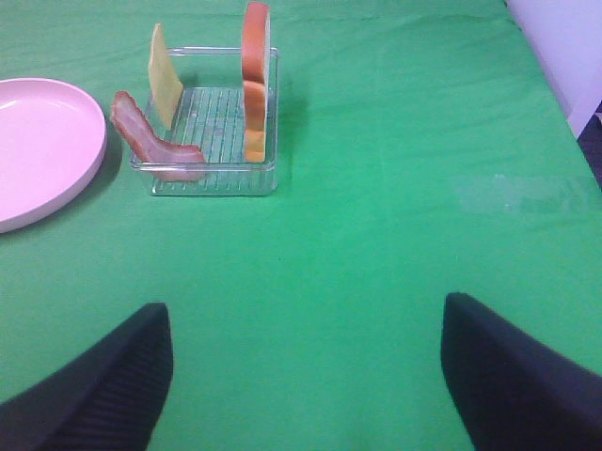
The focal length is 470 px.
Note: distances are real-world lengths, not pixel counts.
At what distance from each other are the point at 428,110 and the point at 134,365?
0.51 metres

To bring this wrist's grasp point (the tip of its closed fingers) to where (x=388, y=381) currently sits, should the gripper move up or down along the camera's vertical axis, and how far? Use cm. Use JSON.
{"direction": "down", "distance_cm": 9.7}

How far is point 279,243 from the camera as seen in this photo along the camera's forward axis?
427 millimetres

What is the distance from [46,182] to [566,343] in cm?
47.5

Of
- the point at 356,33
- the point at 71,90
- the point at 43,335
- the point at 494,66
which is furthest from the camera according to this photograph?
the point at 356,33

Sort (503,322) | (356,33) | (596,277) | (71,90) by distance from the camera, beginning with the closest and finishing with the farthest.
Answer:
(503,322), (596,277), (71,90), (356,33)

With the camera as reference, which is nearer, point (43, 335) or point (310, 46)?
point (43, 335)

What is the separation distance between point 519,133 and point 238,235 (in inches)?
13.08

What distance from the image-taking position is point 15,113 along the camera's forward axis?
1.701ft

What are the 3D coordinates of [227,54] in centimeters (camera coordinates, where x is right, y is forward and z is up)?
(-9.4, 60.1, 19.6)

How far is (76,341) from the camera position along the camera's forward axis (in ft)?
1.20

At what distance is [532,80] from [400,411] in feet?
1.48

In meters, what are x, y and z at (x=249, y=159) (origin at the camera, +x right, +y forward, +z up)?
(-0.053, 0.479, 0.050)

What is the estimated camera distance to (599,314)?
15.23 inches

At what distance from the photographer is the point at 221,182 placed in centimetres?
46.2

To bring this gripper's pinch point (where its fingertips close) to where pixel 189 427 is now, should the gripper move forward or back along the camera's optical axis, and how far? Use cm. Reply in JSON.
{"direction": "forward", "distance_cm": 20.8}

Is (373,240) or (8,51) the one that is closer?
(373,240)

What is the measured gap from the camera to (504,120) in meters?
0.54

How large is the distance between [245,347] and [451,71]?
0.43m

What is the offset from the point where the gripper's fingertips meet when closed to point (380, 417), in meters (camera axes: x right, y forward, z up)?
(0.056, 0.214, -0.116)

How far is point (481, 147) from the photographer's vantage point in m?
0.51

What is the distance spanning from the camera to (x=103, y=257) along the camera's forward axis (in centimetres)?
41.5

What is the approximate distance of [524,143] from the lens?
1.693 ft

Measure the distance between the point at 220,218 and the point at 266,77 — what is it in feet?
0.45

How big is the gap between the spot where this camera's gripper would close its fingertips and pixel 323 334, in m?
0.26

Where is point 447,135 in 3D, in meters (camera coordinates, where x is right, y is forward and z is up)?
(0.162, 0.523, 0.081)

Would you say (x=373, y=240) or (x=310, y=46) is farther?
(x=310, y=46)
